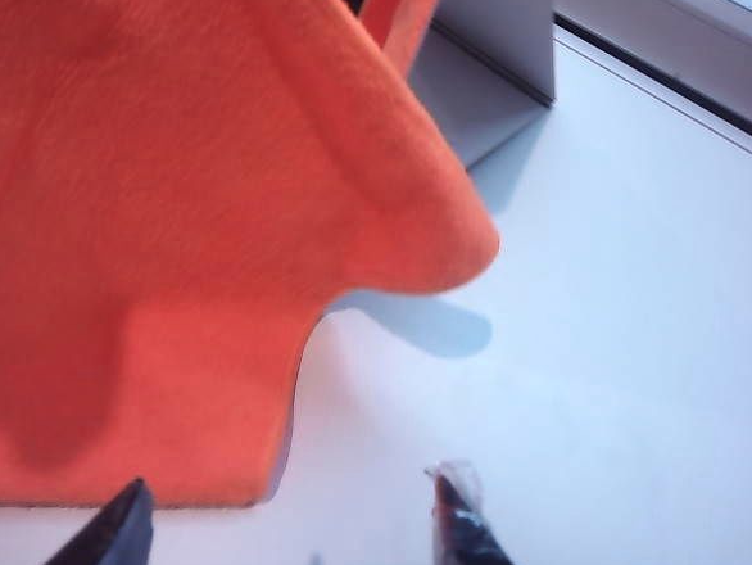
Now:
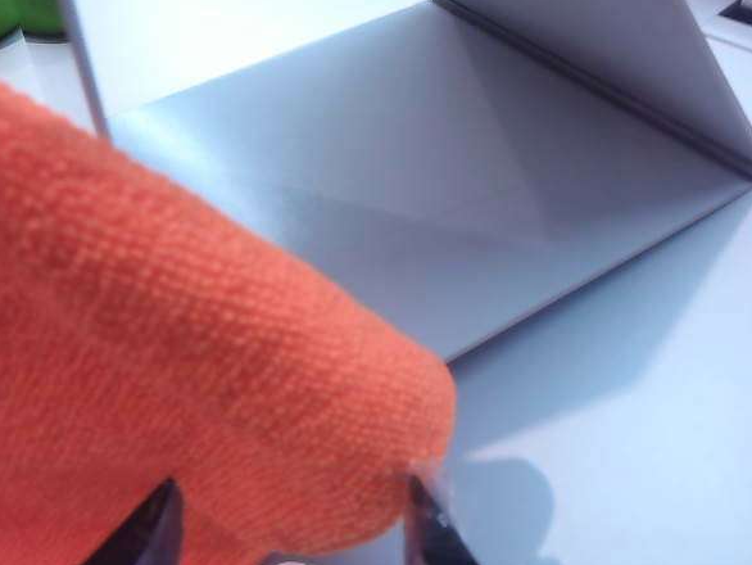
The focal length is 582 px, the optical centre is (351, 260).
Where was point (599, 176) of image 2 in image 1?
[477, 101]
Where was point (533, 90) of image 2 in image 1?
[430, 42]
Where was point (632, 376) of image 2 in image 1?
[503, 207]
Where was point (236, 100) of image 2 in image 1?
hidden
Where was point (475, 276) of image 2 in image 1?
hidden
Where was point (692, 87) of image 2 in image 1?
[537, 56]
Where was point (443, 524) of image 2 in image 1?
on the gripper
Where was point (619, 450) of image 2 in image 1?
[502, 240]
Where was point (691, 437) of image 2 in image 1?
[532, 232]
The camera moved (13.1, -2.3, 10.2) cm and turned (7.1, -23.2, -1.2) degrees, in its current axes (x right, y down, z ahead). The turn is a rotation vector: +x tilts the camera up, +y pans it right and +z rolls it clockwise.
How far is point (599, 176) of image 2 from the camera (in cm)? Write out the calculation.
Same point in image 1: (477, 101)
Lens distortion: small
Without the rotation = (477, 101) rotated by (-7.1, 23.2, 1.2) degrees = (760, 160)
Shift in x = 760 - 599 = 161 px
Pixels from centre = 760 - 351 = 409 px
Depth = (focal length * move right - pixels from centre * move ahead) / shift = (582 * 13.1 - 409 * 10.2) / 161 = (7624.2 - 4171.8) / 161 = 3452.4 / 161 = 21.4 cm
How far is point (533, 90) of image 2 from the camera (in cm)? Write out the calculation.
Same point in image 1: (430, 42)
Lens distortion: small
Without the rotation = (430, 42) rotated by (-7.1, 23.2, 1.2) degrees = (695, 100)
Shift in x = 695 - 533 = 162 px
Pixels from centre = 695 - 351 = 344 px
Depth = (focal length * move right - pixels from centre * move ahead) / shift = (582 * 13.1 - 344 * 10.2) / 162 = (7624.2 - 3508.8) / 162 = 4115.4 / 162 = 25.4 cm
